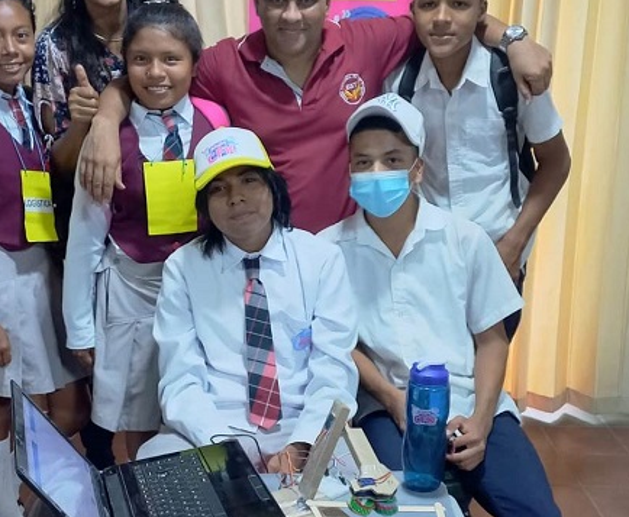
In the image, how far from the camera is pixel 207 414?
1670mm

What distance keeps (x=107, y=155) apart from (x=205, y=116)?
27 cm

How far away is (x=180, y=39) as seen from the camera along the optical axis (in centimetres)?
185

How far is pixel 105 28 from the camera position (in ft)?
7.15

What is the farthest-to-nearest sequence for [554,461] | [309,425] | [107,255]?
1. [554,461]
2. [107,255]
3. [309,425]

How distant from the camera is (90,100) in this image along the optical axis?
6.25 feet

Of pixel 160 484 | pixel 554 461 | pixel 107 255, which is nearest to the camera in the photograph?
pixel 160 484

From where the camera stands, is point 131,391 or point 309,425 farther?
point 131,391

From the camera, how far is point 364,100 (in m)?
2.03

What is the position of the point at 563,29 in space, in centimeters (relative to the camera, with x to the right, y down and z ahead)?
(93, -85, 302)

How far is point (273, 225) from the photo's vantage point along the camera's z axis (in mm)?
1822

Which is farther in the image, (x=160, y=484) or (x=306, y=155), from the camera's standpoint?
(x=306, y=155)

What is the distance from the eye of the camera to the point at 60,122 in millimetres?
2145

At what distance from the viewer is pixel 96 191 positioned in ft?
5.86

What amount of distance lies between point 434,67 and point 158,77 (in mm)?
703

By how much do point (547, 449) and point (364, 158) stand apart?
5.93ft

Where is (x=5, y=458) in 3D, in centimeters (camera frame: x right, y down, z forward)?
(-86, 56, 223)

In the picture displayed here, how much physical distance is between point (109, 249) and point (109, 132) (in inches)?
11.5

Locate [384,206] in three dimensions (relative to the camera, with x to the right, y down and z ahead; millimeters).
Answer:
(153, -114, 1760)

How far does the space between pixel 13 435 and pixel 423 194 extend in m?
1.30

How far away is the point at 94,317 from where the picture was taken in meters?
1.96

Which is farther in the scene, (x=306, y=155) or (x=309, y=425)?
(x=306, y=155)

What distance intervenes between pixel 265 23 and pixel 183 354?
2.68ft
